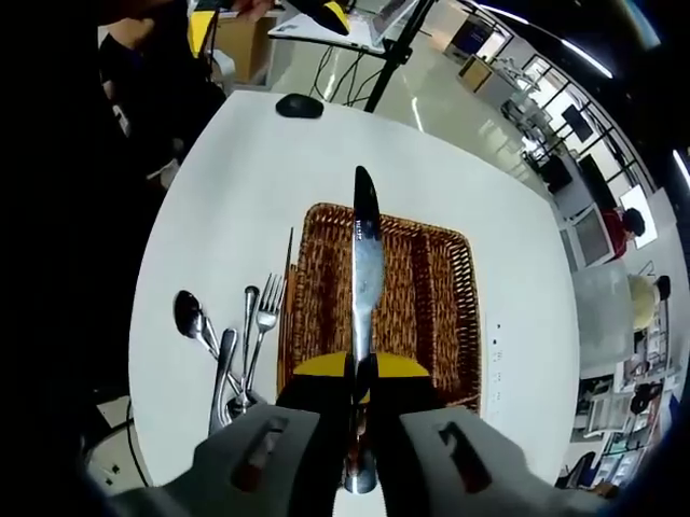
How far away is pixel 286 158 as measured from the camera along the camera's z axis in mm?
353

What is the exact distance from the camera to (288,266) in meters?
0.287

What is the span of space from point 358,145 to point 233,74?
683 millimetres

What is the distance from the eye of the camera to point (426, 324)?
0.287 metres

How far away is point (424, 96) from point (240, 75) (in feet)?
7.771

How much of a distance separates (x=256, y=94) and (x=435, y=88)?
11.833ft

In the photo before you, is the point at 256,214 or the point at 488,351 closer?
the point at 256,214

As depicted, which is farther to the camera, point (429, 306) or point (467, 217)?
point (467, 217)

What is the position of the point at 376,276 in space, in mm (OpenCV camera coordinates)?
(11, 13, 120)

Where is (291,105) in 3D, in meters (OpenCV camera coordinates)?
(-0.131, -0.294, 0.375)

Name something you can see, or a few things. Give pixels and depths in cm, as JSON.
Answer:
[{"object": "thin dark stick", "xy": [289, 259], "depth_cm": 29.2}, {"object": "knife", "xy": [366, 268], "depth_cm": 12.0}, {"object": "black mouse", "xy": [299, 103], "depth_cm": 38.0}]

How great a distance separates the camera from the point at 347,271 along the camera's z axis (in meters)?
0.306

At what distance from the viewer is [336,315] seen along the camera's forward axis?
0.919 feet

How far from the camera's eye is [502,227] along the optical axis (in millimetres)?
492

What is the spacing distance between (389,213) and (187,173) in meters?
0.355

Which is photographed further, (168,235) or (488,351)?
(488,351)

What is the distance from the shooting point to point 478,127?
269.2cm

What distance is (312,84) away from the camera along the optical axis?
180.0cm
